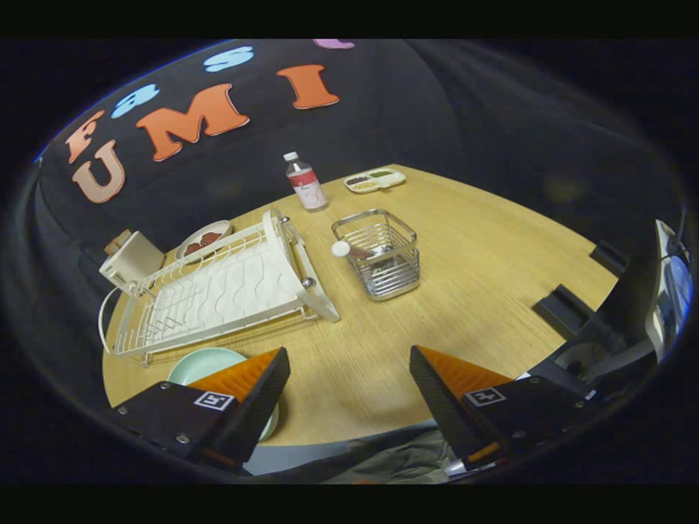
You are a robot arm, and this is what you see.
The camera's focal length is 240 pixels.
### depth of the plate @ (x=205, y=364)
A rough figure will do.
Estimated at 0.25 metres.

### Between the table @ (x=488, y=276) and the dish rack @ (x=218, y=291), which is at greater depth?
That's the dish rack.

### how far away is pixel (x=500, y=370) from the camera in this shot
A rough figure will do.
Around 0.18 metres.

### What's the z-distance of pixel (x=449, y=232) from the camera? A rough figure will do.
I'd estimate 0.37 metres.

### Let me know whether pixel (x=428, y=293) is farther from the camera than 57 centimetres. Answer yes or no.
no

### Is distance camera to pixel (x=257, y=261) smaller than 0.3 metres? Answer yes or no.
no

